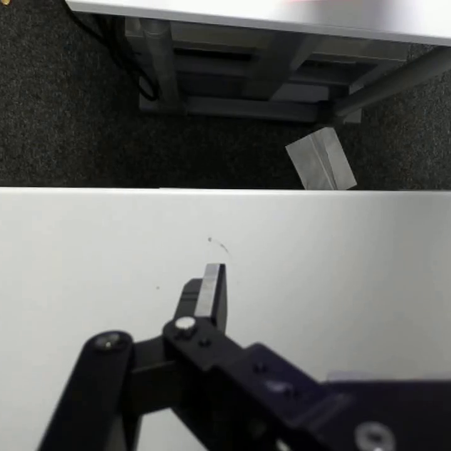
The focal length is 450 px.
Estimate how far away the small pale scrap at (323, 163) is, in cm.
128.8
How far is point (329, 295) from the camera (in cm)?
35.5
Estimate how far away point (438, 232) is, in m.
0.366
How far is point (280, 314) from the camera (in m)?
0.350
